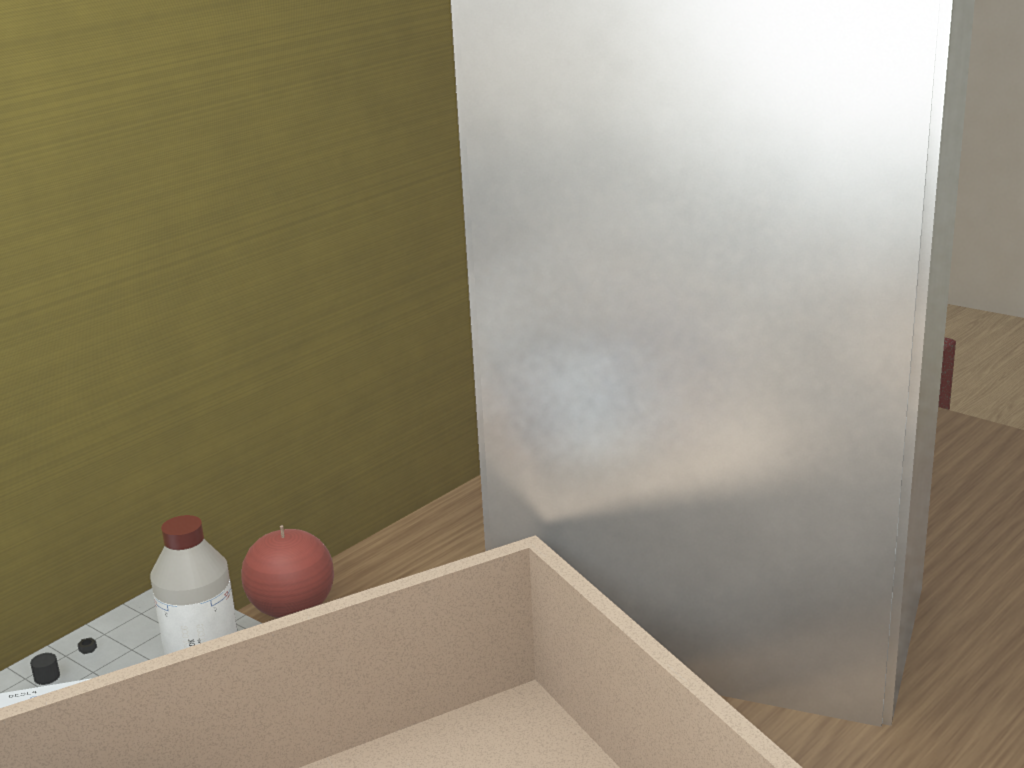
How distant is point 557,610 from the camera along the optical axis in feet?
3.23

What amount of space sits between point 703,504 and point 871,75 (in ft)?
1.05

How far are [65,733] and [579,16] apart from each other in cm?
55.6

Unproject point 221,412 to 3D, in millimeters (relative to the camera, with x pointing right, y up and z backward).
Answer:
(-328, -32, -1550)

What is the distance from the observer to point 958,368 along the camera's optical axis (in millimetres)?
3297

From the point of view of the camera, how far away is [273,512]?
1.65m

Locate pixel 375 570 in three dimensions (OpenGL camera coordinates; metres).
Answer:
(-0.120, -0.164, -1.210)

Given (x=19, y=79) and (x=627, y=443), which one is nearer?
(x=627, y=443)

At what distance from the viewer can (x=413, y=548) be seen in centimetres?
124.1

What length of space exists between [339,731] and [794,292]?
0.44 m

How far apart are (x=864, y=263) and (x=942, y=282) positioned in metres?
0.14

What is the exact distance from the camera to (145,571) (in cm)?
152.4

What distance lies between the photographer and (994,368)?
328.7 cm

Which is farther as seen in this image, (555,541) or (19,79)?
(19,79)

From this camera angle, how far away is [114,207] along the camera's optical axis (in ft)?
4.53

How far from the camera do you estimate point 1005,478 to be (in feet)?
4.29

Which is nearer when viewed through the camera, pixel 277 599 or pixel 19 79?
pixel 277 599
